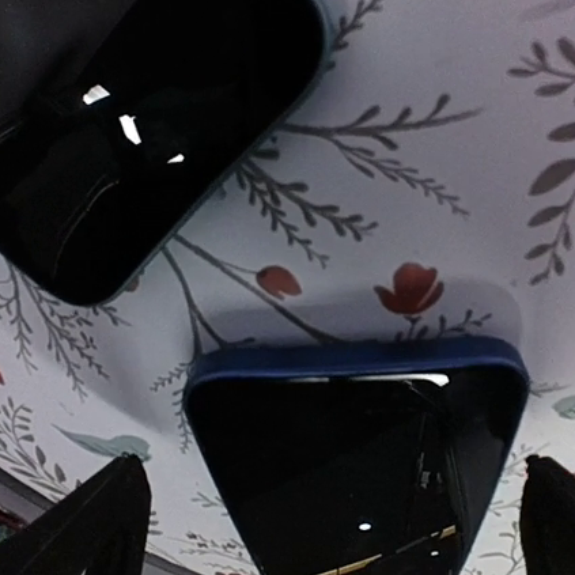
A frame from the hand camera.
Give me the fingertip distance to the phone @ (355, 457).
0.009 meters
